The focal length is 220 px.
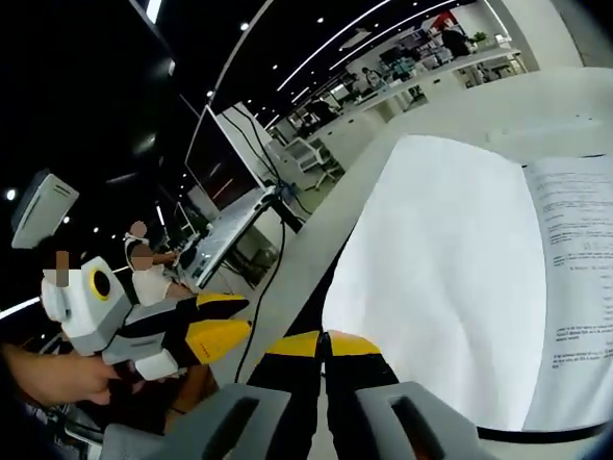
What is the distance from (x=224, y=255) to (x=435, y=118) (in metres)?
0.716

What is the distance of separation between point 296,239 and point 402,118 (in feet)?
2.423

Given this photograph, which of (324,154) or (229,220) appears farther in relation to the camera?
(324,154)

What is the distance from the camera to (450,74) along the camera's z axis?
1.349m

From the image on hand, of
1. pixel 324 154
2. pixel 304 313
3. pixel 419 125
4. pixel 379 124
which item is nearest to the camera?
pixel 304 313

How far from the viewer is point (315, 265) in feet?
1.242

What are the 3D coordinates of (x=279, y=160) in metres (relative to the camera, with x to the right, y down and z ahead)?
(-0.468, -1.182, 3.611)

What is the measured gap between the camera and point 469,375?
0.094 m

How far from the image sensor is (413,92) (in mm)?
4015

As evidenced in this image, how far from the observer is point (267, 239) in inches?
76.42

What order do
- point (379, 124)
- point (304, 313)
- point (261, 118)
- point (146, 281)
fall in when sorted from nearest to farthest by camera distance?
1. point (304, 313)
2. point (146, 281)
3. point (379, 124)
4. point (261, 118)

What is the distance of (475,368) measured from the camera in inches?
3.72

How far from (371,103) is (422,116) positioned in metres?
2.032

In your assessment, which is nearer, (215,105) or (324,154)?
(324,154)

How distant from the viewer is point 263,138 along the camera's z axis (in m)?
4.290

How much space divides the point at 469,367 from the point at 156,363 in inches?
8.77

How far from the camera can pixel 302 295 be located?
1.111 ft

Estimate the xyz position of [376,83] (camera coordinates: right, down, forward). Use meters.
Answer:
(1.746, -3.833, 4.589)

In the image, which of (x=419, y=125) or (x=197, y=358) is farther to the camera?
(x=419, y=125)

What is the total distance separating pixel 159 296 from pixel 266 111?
495.2 centimetres

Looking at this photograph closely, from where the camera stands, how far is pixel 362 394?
0.051 metres

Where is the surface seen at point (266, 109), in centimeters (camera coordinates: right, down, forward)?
(-100.3, -296.8, 479.5)

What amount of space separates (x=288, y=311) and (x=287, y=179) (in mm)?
3581
